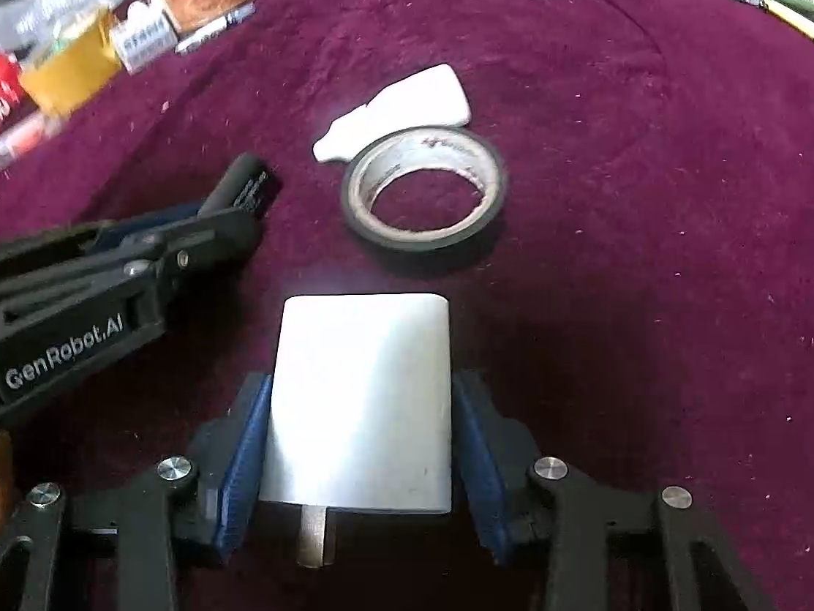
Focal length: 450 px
**Question:** Does the width of the white charger block located at (x=359, y=430) exceed 10cm?
**Answer:** no

**Question:** Tell me which of the tape roll and the cloth located at (x=672, y=307) sits nearer to the lens.
**Answer:** the cloth

